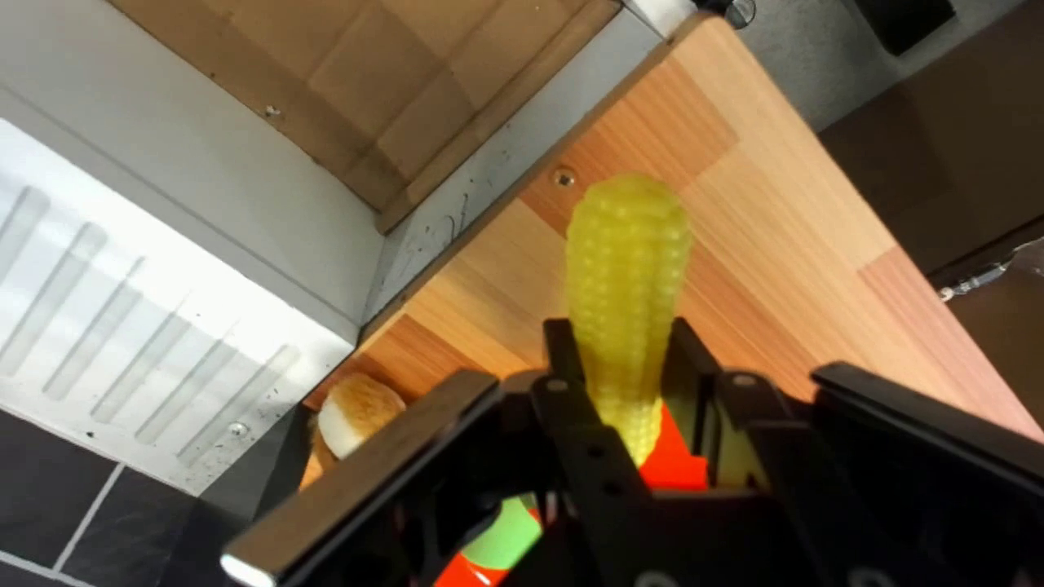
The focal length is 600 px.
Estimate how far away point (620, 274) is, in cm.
14.1
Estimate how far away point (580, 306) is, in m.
0.152
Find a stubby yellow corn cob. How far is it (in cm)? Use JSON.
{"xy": [629, 235], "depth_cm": 13.7}
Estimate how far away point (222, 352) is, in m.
0.225
